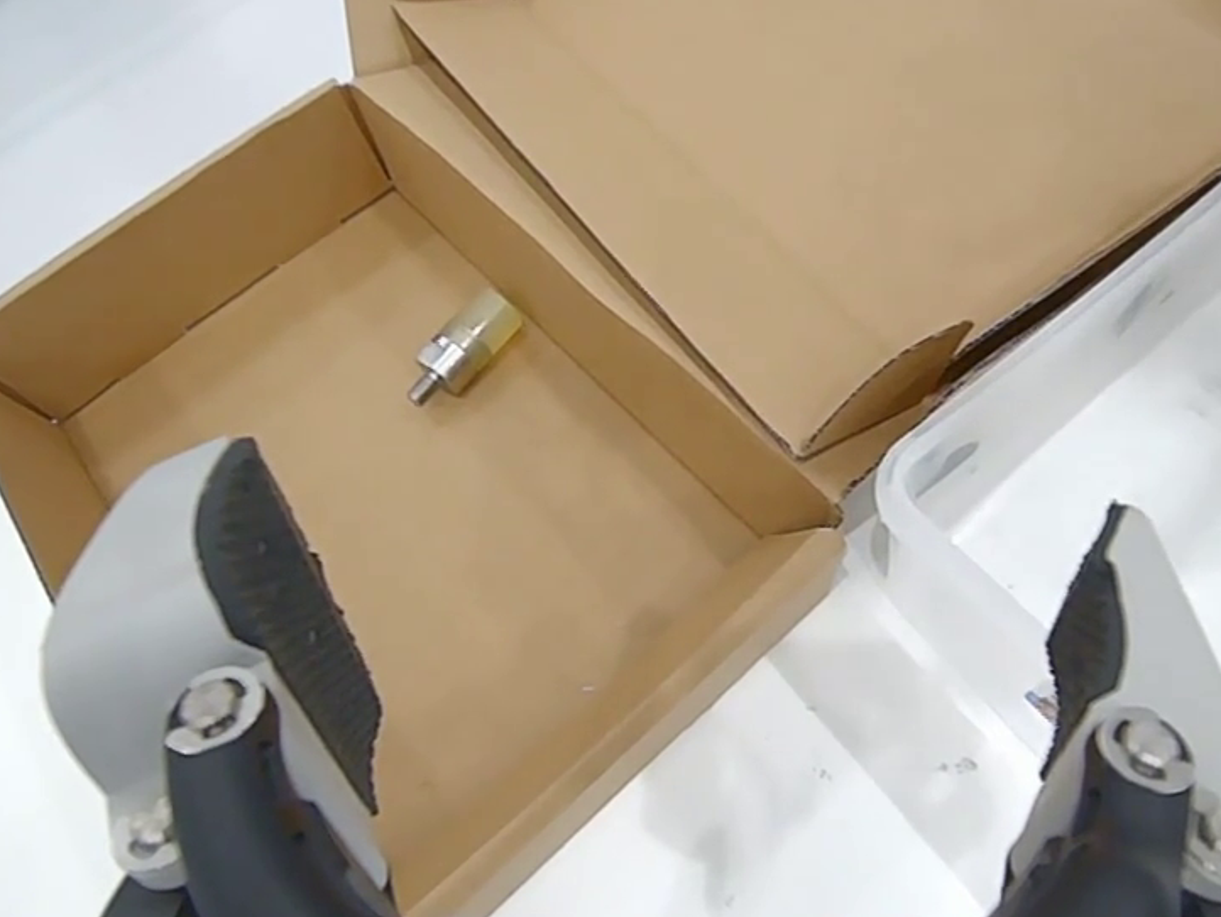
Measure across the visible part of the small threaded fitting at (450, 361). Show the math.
Real span ~ 6.2 cm
Endpoints: (410, 402), (510, 303)
Span in pixels = sqrt((510 - 410)**2 + (402 - 303)**2) = 141 px
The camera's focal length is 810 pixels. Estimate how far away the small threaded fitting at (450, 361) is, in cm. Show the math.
Distance from the camera = focal length * real span / span in pixels = 810 * 6.2 / 141 = 35.6 cm
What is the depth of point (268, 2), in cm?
165.4
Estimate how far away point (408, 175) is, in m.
0.40
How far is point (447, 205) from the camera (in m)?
0.38
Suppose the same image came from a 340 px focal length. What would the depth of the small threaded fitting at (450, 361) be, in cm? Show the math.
Distance from the camera = focal length * real span / span in pixels = 340 * 6.2 / 141 = 15.0 cm
